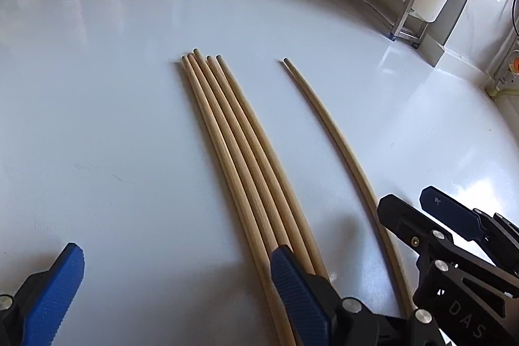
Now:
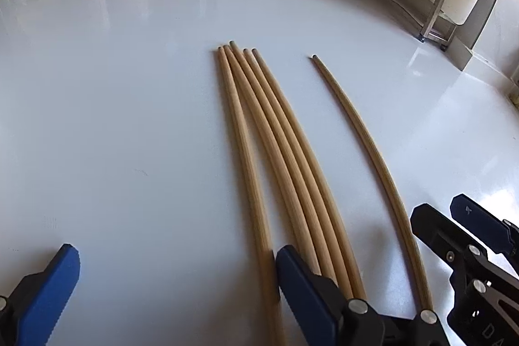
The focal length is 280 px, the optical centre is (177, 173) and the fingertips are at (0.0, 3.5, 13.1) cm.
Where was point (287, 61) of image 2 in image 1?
[256, 66]
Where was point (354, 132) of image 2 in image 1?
[326, 130]
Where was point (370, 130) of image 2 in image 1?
[341, 128]
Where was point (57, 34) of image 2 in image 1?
[33, 46]
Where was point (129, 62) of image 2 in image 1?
[102, 71]
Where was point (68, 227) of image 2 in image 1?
[59, 230]
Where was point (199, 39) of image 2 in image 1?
[169, 48]
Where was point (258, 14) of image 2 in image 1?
[228, 21]
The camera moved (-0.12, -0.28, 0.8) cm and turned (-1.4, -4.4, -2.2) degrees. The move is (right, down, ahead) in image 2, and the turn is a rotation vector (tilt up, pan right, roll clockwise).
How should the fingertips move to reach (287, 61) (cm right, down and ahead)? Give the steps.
Same point in image 1: (256, 66)
Lens distortion: too large to triangulate
Depth by eye ~ 19.7 cm
Right of the camera ~ 8.7 cm
Down from the camera ~ -8.9 cm
Offset = (right, down, depth) - fingertips = (8.7, -8.9, 19.7) - (0.0, 3.5, 13.1) = (8.7, -12.4, 6.6) cm
Would closing now pinch that exact spot? no
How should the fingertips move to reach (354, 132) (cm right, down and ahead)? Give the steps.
Same point in image 1: (326, 130)
Lens distortion: too large to triangulate
Depth by eye ~ 16.1 cm
Right of the camera ~ 12.0 cm
Down from the camera ~ -2.8 cm
Offset = (right, down, depth) - fingertips = (12.0, -2.8, 16.1) - (0.0, 3.5, 13.1) = (12.0, -6.3, 3.0) cm
Would closing now pinch that exact spot? no
